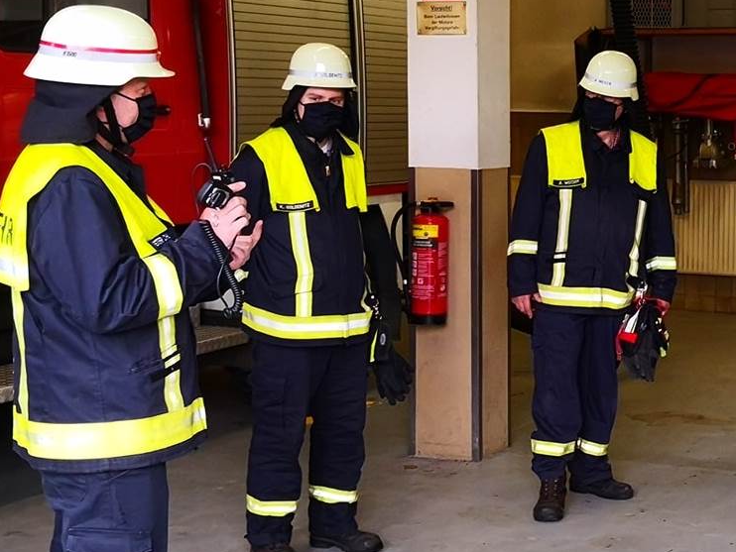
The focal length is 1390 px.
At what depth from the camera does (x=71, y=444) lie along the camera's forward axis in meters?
3.28

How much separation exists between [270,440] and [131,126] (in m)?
1.89

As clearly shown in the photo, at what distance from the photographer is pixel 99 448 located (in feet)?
10.8

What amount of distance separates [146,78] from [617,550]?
284cm

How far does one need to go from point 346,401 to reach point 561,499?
1126mm

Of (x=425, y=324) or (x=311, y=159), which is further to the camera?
(x=425, y=324)

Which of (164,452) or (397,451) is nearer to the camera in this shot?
(164,452)

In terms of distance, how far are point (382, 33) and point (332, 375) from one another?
3.42 metres

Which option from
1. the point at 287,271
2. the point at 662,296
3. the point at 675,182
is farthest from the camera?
the point at 675,182

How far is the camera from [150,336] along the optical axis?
3321 mm

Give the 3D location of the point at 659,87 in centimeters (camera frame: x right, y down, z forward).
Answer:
(221, -143, 1052)

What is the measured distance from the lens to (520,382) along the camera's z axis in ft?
27.8

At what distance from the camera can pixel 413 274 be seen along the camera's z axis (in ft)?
20.7

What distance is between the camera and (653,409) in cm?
763

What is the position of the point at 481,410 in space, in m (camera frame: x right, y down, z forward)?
(0.53, 0.63, 6.47)

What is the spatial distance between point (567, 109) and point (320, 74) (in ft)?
23.3

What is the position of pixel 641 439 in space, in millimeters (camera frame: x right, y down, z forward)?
(1371, 821, 6969)

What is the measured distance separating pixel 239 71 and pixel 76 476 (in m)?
3.72

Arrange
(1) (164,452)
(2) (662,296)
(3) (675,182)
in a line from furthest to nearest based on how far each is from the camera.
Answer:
(3) (675,182)
(2) (662,296)
(1) (164,452)

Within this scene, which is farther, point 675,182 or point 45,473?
point 675,182

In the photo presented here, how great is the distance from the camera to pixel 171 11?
6.51 meters

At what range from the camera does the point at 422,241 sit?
6265 millimetres

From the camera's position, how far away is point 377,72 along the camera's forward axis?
798 cm
